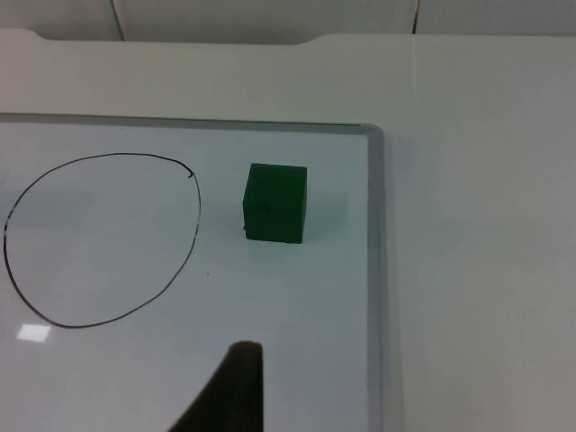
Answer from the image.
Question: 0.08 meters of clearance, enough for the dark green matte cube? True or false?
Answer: true

